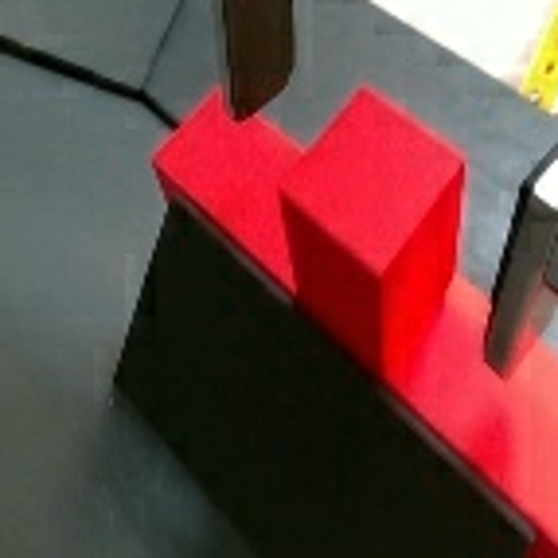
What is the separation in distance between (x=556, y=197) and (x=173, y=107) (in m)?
0.443

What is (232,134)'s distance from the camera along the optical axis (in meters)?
0.195

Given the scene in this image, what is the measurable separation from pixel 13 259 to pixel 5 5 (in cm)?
25.0

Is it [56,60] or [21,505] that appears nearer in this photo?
[21,505]

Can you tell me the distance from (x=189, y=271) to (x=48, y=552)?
68 mm

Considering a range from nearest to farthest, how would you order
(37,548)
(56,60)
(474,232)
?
(37,548) → (474,232) → (56,60)

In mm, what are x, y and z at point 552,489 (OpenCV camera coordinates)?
(62, 36, 132)

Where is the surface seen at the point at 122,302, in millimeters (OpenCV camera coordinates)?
(-59, 7, 239)

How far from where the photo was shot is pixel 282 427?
0.159 metres

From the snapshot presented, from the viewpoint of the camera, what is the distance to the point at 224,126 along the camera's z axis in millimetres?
197

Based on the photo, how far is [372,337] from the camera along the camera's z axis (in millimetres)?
139

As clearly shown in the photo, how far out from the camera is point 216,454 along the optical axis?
17.1cm

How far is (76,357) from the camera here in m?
0.196

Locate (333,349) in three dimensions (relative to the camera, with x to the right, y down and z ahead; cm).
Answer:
(1.4, 1.3, 15.3)

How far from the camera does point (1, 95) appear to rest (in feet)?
1.176

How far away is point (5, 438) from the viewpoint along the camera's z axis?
154mm

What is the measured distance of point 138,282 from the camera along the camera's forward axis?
0.259 metres

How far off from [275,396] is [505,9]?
531 millimetres

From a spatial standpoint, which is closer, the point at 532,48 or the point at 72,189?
the point at 72,189

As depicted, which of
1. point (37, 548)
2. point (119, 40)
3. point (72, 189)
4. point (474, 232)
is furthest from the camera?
point (119, 40)

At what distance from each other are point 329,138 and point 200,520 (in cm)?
8.3

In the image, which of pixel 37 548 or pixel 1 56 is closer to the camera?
pixel 37 548

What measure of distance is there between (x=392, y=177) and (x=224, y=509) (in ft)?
0.276
